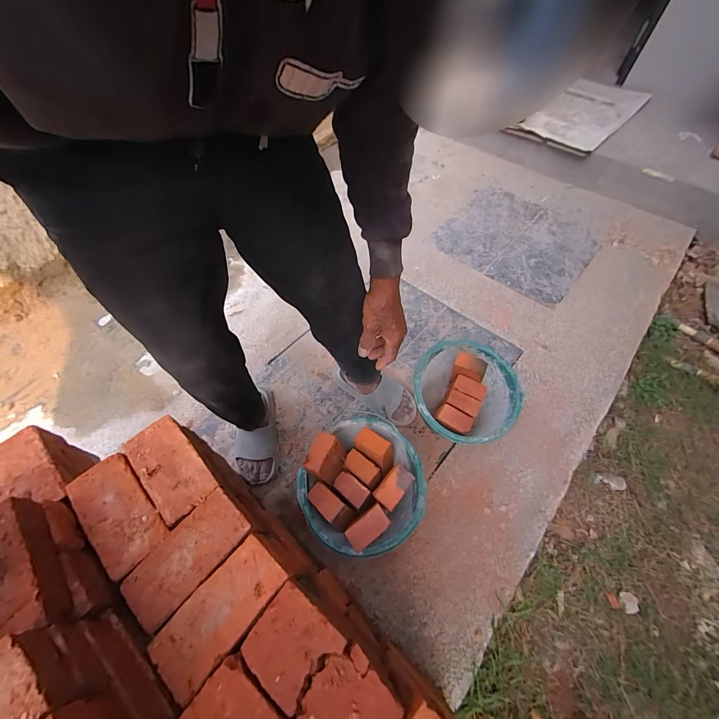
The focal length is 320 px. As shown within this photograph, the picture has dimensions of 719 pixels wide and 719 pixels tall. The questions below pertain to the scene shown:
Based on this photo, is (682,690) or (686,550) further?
(686,550)

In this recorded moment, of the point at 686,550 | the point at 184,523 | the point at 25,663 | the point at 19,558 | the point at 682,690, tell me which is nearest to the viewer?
the point at 25,663

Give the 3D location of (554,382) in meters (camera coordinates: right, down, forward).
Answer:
(0.599, 0.070, 0.969)

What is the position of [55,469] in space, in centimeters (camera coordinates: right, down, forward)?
(-45.9, 16.6, 47.6)

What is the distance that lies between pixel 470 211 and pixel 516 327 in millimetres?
653

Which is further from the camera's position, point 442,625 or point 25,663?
point 442,625

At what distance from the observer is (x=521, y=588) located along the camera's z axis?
74.6 cm

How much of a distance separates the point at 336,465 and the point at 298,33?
66.8cm

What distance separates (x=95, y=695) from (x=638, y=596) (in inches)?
40.56

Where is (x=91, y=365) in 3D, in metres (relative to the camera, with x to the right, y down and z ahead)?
(-0.865, 0.020, 1.020)

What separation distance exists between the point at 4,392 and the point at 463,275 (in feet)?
5.108

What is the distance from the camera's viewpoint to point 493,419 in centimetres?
80.7

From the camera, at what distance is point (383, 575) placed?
0.727 m

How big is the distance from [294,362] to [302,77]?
2.853 feet

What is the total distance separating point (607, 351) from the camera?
1011mm

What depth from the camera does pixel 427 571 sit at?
0.730m

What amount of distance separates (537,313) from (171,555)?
1.190m

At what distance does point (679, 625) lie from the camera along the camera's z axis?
0.703 metres

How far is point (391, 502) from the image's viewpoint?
598 mm

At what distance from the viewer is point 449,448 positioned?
870 millimetres

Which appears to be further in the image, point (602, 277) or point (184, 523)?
point (602, 277)

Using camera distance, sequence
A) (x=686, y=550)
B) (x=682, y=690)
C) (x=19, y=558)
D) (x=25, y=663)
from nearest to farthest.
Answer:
1. (x=25, y=663)
2. (x=19, y=558)
3. (x=682, y=690)
4. (x=686, y=550)

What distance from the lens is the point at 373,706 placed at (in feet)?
1.034
